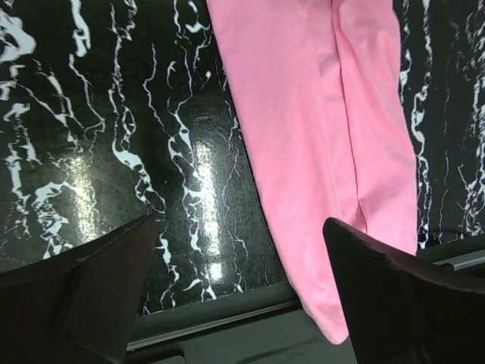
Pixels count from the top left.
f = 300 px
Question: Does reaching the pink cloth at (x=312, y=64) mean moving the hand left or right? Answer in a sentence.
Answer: In the photo, the pink cloth at (x=312, y=64) is found to the right of the gripper.

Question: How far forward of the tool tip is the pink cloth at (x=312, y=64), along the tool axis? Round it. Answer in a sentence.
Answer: To be level with the pink cloth at (x=312, y=64), the gripper must still advance 25 centimetres.

